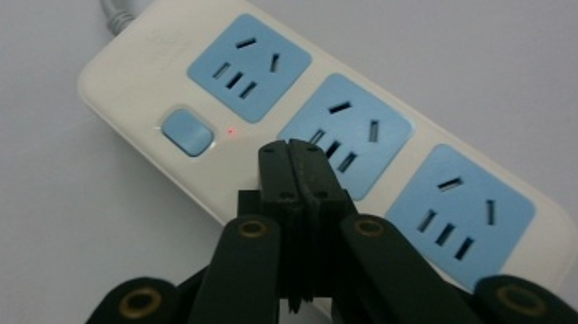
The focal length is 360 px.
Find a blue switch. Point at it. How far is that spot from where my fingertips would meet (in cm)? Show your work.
Where the fingertips would meet: at (289, 169), depth ≈ 11.4 cm
Blue switch: at (186, 131), depth ≈ 12.3 cm
Ahead = object depth - fingertip depth = 12.3 - 11.4 = 0.9 cm
Right of the fingertips ≈ -3.4 cm
Down from the fingertips ≈ -1.2 cm
Total distance = √(ahead² + right² + down²) = √(0.9² + (-3.4)² + (-1.2)²) = 3.7 cm
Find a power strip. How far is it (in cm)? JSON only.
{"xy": [207, 83], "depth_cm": 12.8}
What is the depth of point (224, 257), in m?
0.062
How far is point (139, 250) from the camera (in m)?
0.140
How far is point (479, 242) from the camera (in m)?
0.105
